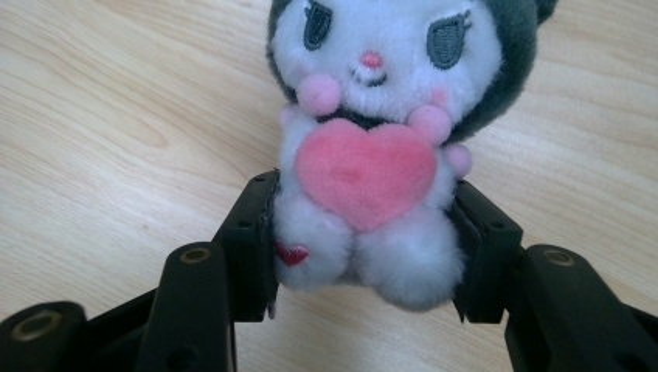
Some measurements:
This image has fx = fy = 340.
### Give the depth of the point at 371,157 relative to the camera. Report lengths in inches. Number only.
2.5

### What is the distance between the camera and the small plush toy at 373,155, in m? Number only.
0.064

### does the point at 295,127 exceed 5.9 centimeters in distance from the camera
yes

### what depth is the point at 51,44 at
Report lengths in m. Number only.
0.160

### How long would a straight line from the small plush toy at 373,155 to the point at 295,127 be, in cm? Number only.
2.0

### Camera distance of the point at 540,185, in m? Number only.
0.165

